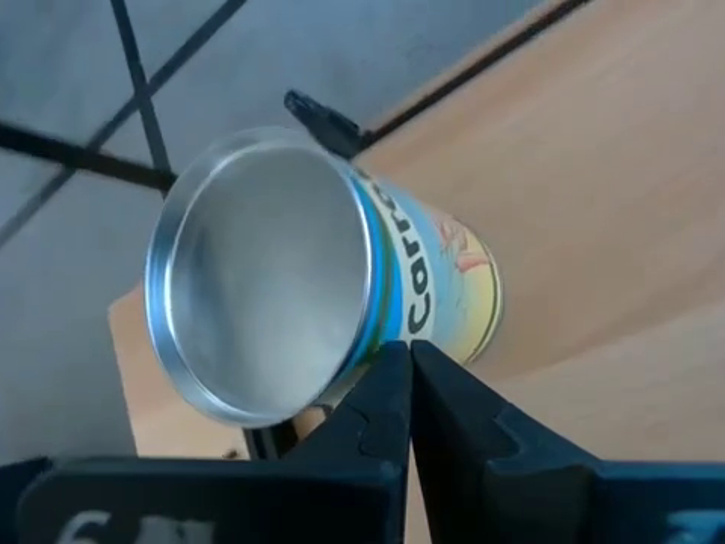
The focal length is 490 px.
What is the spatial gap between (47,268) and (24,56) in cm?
108.2

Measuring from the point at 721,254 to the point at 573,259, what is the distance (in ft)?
0.139

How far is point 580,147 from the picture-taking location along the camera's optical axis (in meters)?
0.173

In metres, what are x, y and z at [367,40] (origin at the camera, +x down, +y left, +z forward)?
(-0.621, -0.014, 1.310)

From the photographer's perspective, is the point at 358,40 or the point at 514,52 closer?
the point at 514,52

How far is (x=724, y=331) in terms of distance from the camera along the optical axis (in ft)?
0.483

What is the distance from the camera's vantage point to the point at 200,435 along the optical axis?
12.11 inches

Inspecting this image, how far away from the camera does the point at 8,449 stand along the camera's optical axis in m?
2.068

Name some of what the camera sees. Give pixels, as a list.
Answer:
- yellow label (478, 296)

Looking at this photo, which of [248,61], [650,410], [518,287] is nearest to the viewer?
[650,410]

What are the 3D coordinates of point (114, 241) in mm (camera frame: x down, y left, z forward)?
(-115, 923, 1802)

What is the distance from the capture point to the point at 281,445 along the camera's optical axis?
0.258m

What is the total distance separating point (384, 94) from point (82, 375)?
59.50 inches

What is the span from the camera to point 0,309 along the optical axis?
2.208 metres

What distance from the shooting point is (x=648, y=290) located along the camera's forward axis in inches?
6.23

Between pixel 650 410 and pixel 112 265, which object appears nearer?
pixel 650 410

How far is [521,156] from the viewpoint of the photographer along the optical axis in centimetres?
18.3

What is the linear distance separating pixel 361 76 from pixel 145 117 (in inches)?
36.39
